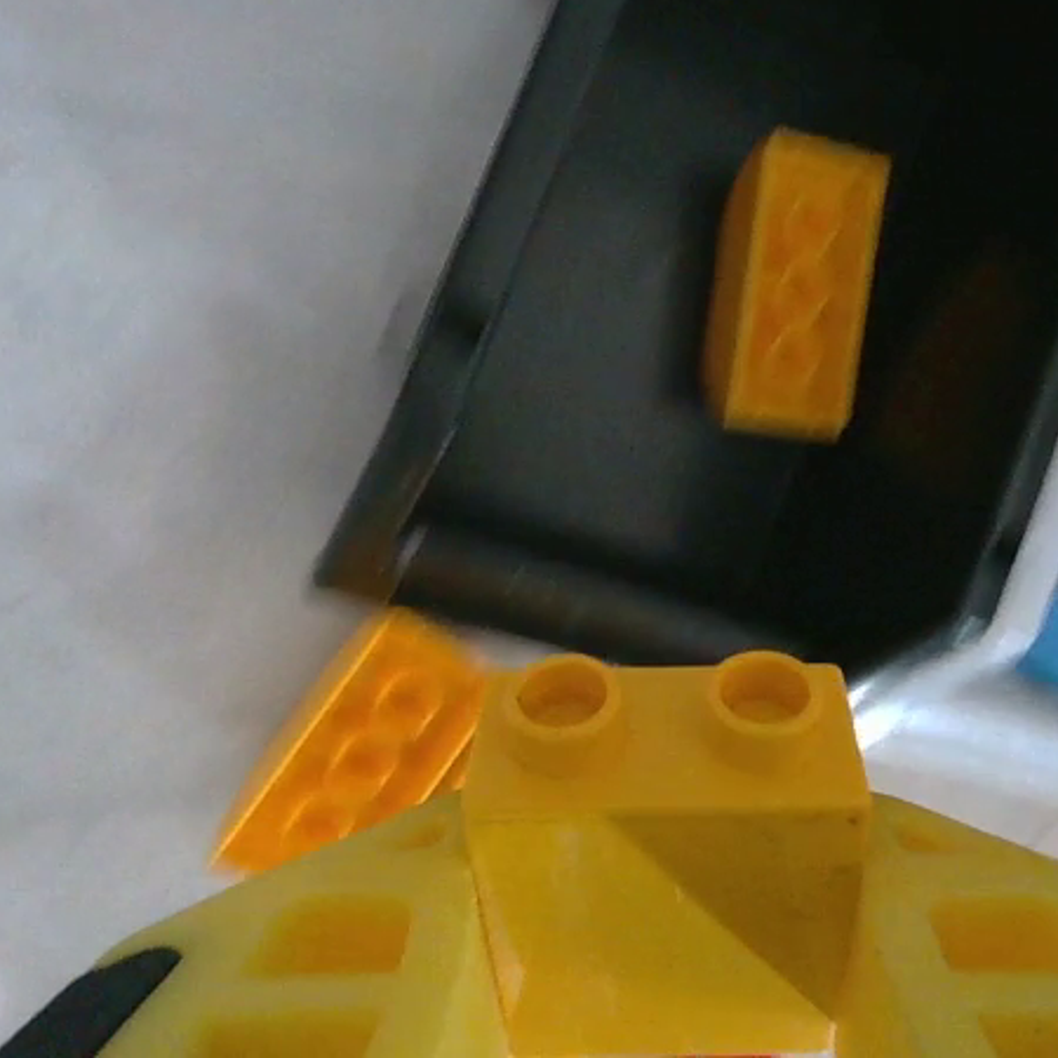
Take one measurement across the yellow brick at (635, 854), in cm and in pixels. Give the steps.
Real size ≈ 3.1 cm
Endpoints: (474, 857), (862, 852)
Apparent size = √((862 − 474)² + (857 − 852)²) = 388 px
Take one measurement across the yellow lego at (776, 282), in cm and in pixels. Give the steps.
Real size ≈ 3.7 cm
Endpoints: (717, 273), (868, 296)
Apparent size = √((868 − 717)² + (296 − 273)²) = 153 px
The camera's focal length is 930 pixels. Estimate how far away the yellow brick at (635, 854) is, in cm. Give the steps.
Distance from the camera = focal length × real size / apparent size = 930 × 3.1 / 388 = 7.4 cm
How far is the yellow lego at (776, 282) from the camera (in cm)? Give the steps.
Distance from the camera = focal length × real size / apparent size = 930 × 3.7 / 153 = 22.5 cm
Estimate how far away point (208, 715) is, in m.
0.21
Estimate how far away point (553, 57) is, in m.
0.14
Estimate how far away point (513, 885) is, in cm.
7.4
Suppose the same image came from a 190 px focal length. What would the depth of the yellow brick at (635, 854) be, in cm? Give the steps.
Distance from the camera = focal length × real size / apparent size = 190 × 3.1 / 388 = 1.5 cm
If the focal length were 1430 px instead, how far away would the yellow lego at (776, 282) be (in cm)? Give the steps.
Distance from the camera = focal length × real size / apparent size = 1430 × 3.7 / 153 = 34.6 cm
